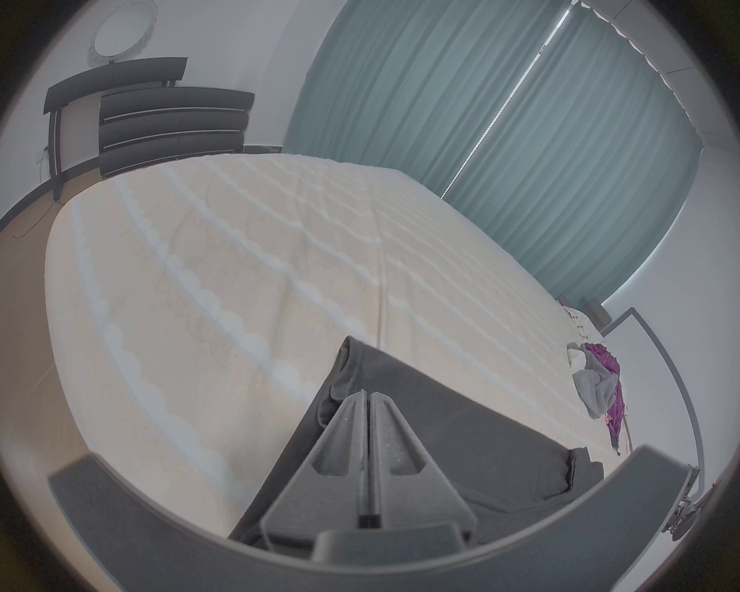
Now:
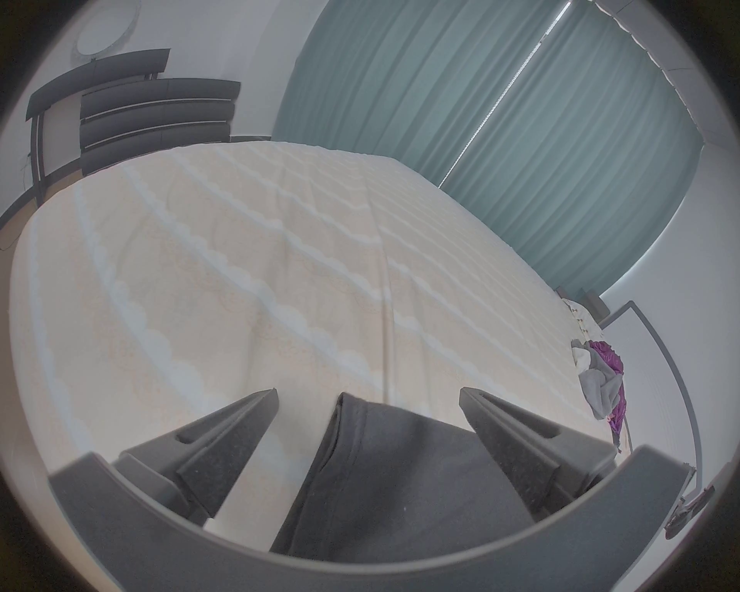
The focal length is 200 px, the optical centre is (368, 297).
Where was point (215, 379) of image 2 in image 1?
[253, 325]
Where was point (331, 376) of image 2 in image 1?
[338, 333]
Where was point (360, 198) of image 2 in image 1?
[365, 206]
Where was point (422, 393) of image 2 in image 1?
[409, 355]
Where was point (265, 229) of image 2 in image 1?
[289, 228]
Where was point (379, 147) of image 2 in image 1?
[385, 159]
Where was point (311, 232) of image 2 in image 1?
[325, 232]
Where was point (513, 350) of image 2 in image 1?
[499, 339]
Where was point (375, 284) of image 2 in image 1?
[375, 273]
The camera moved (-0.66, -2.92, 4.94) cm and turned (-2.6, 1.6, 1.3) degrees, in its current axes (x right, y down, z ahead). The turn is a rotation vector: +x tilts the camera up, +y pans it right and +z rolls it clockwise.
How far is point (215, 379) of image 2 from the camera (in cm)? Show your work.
Match in image 1: (253, 325)
Lens distortion: too large to triangulate
Depth by eye ≈ 9.1 cm
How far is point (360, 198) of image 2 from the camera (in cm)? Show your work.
Match in image 1: (365, 206)
Lens distortion: small
With the camera's turn undone = (365, 206) rotated by (2.6, -1.6, -1.3) degrees = (357, 195)
Shift in x = 357 - 360 = -3 px, too small to triangulate
Depth by eye ≈ 34.0 cm
